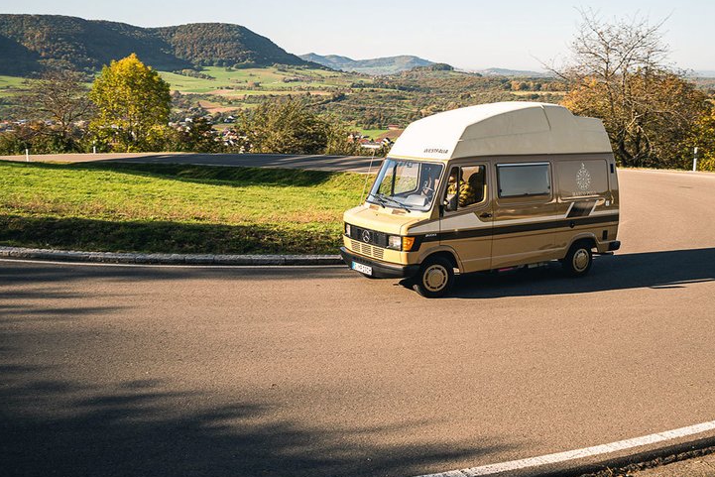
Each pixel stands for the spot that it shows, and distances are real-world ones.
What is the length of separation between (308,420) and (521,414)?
1812 mm

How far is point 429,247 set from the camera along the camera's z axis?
28.4 ft

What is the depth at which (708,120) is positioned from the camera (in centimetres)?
3980

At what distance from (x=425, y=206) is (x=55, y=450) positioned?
18.3ft

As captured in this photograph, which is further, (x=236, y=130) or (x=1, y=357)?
(x=236, y=130)

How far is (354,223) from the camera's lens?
30.8 feet

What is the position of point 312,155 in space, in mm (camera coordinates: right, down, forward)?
(-2840, -5419, 39255)

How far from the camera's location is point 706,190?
2190cm

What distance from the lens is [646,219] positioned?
52.1 feet

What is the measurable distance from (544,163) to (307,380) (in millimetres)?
5655

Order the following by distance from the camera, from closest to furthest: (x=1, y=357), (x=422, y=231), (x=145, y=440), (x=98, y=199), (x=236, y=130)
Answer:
(x=145, y=440), (x=1, y=357), (x=422, y=231), (x=98, y=199), (x=236, y=130)

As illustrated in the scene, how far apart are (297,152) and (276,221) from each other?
37201 millimetres

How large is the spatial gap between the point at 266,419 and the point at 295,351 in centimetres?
155

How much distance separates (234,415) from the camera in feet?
17.3

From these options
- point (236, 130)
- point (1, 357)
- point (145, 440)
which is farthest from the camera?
point (236, 130)

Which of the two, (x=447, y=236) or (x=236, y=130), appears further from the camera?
(x=236, y=130)

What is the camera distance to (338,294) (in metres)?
8.96

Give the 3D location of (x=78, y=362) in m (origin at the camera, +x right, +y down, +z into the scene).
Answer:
(-2.76, 1.22, 6.36)

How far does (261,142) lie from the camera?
177 ft

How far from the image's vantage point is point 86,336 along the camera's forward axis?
7.08 meters

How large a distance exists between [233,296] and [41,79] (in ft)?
190

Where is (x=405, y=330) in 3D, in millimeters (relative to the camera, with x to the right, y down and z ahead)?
(586, 1108, 7394)
